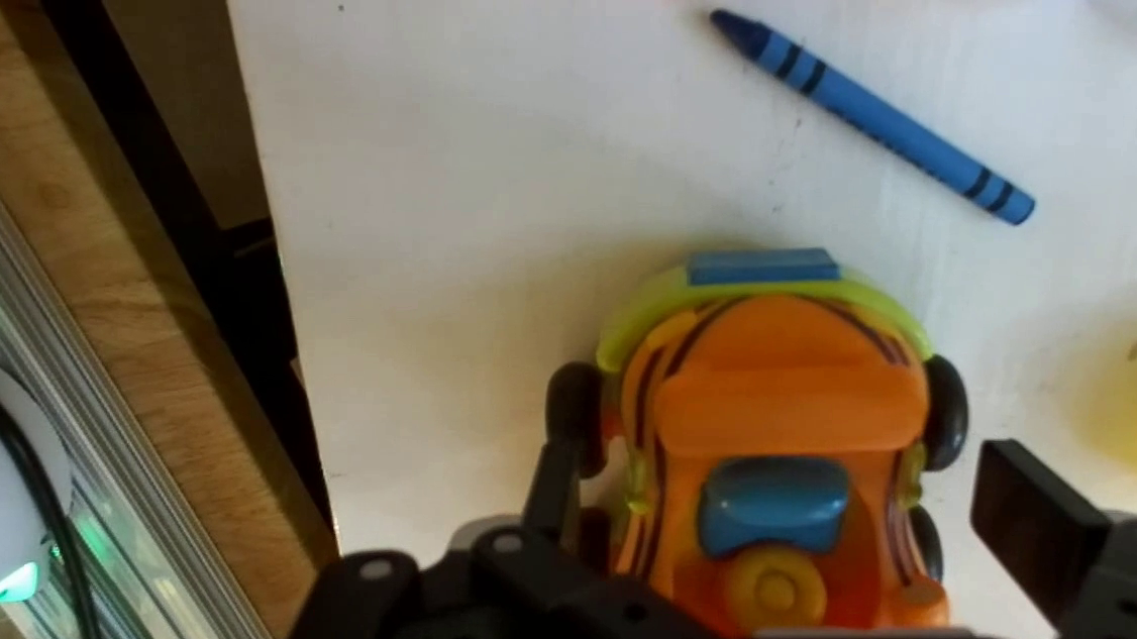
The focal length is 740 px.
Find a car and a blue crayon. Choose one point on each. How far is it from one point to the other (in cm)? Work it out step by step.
Car: pixel (790, 409), depth ≈ 14.2 cm
Blue crayon: pixel (881, 121), depth ≈ 16.2 cm
Difference across the image ≈ 6.6 cm
Depth difference = 16.2 − 14.2 = 2.0 cm
Straight-line distance = √(difference across the image² + depth difference²) = √(6.6² + 2.0²) = 6.9 cm
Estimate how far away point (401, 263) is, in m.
0.18
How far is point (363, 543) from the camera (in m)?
0.21
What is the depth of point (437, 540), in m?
0.21
